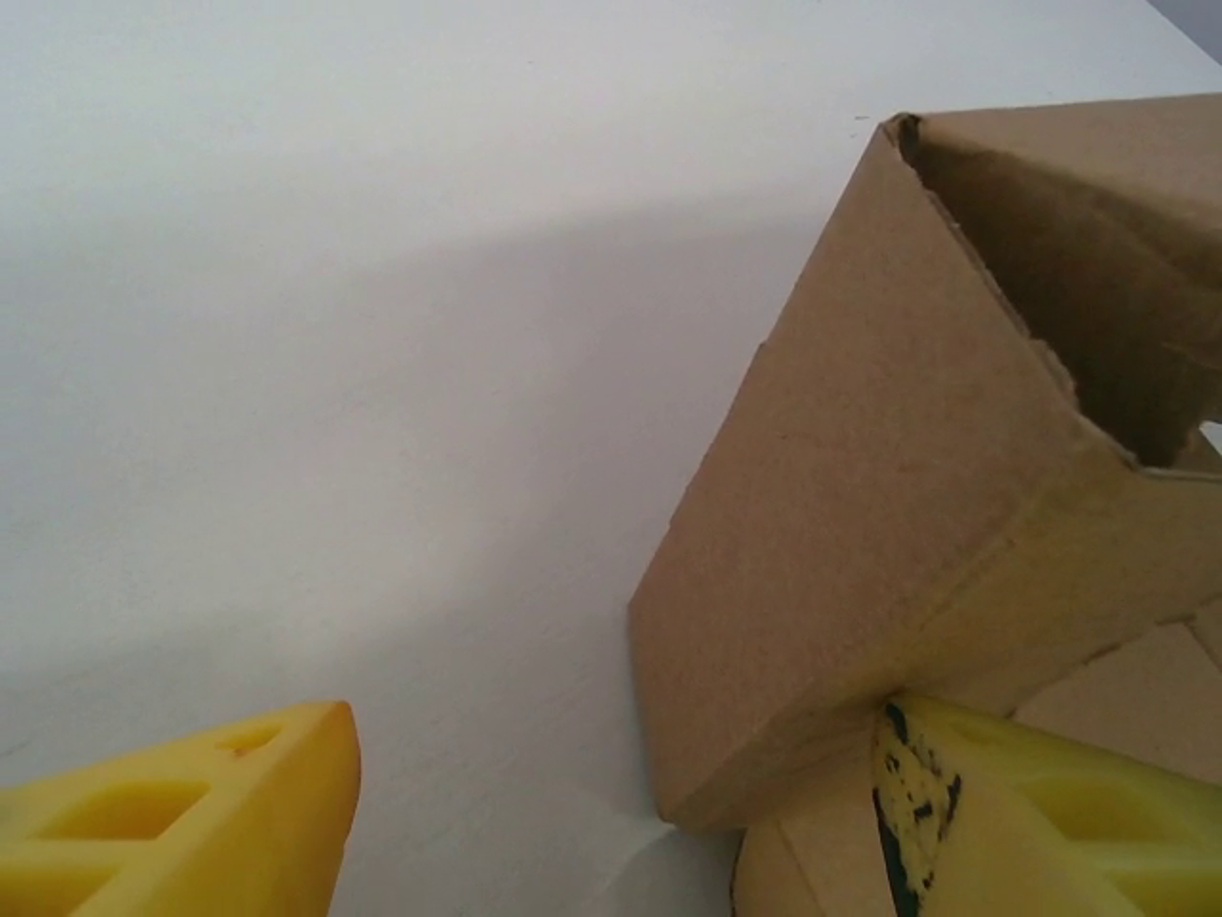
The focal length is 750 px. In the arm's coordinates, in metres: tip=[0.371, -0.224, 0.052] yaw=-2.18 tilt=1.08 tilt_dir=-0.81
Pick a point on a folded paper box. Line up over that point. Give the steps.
Folded paper box: pixel (898, 518)
Where the gripper would land: (536, 787)
Error right in the image ≈ 0.014 m
Error up in the image ≈ 0.012 m
Image right, in the arm's axes = (cos(yaw), sin(yaw)) = (cos(-2.18), sin(-2.18)) = (-0.572, -0.820)
Image up, in the arm's axes = (-sin(yaw), cos(yaw)) = (0.820, -0.572)
Move = error right × image right + error up × image up = 0.014 × (-0.572, -0.820) + 0.012 × (0.820, -0.572) = (0.002, -0.018) m
Goal = tip + move = (0.371, -0.224) + (0.002, -0.018) = (0.373, -0.242) m
Distance to move = √(0.002² + (-0.018)²) = 0.018 m
Lined up to begin with (within 0.02 m)? 0.018 < 0.02, so yes
